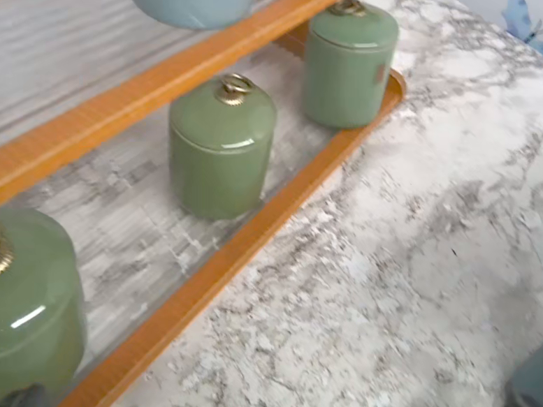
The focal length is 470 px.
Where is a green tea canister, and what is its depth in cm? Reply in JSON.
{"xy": [353, 33], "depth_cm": 39.1}
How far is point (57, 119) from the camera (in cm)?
20.5
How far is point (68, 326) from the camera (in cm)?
22.9
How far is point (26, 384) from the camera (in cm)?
22.2
